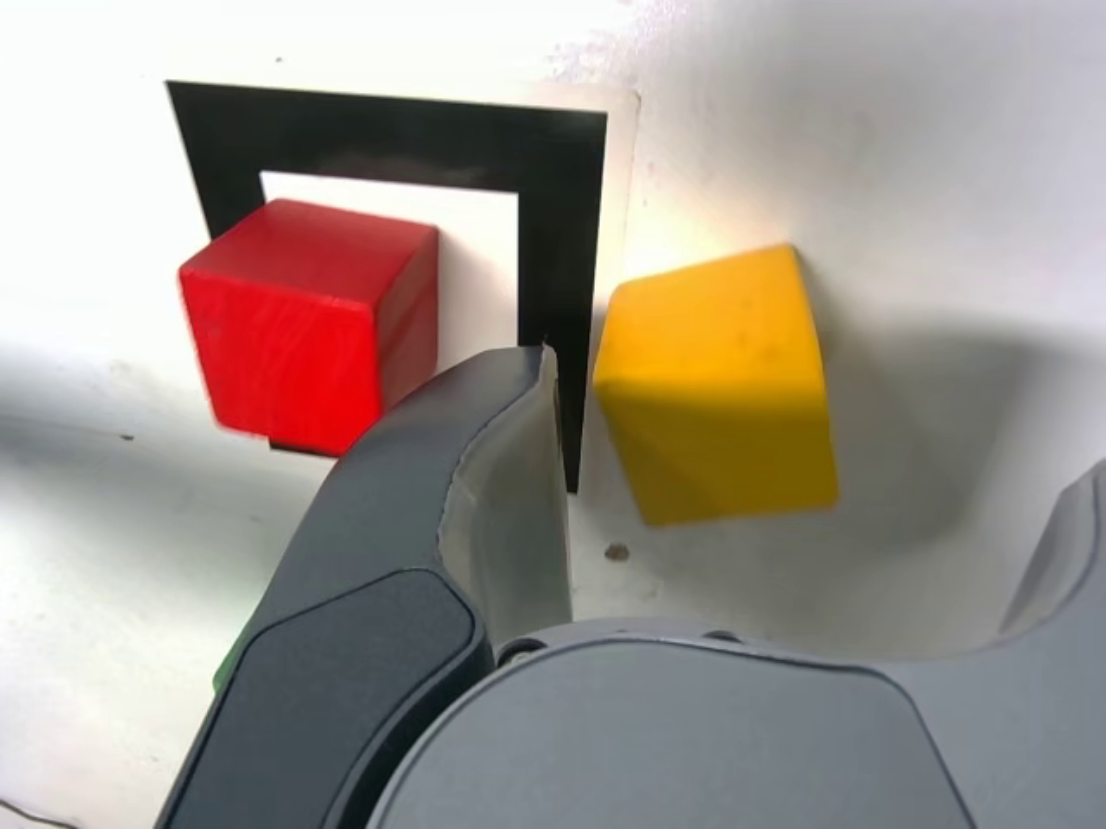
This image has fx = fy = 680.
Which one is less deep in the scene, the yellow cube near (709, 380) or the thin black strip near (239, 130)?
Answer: yellow cube
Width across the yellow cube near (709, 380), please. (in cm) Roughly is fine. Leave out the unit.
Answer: 4
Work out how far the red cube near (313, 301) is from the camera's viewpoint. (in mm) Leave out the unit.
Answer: 126
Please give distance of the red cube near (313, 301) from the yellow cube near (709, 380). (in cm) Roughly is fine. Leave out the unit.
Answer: 7
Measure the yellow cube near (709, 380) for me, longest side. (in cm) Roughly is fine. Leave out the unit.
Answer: 5
